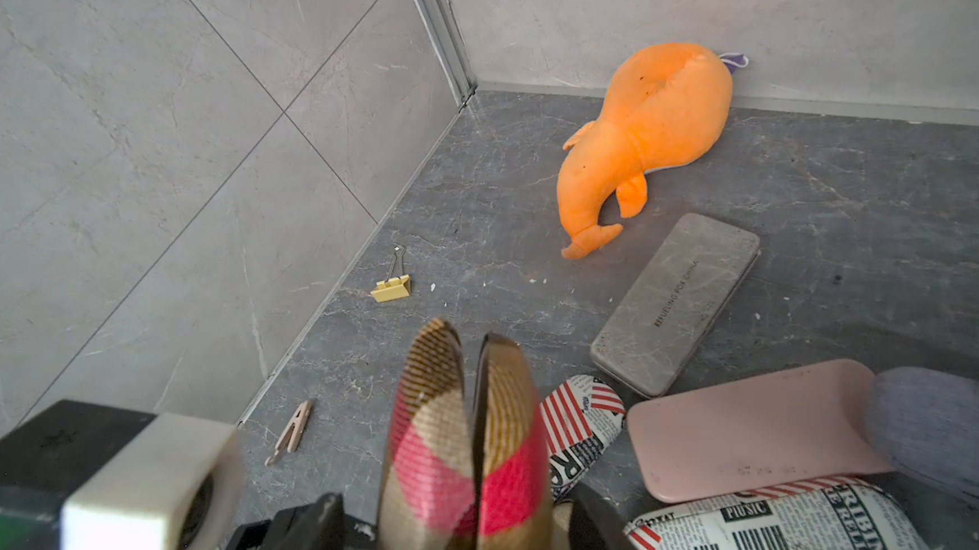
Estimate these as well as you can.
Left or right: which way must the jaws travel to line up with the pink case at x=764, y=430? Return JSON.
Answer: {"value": "right"}
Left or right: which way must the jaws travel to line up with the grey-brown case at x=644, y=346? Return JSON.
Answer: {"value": "right"}
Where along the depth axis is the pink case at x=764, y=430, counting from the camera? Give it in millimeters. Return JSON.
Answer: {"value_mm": 266}
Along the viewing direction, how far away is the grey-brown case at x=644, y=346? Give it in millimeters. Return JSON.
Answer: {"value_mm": 323}
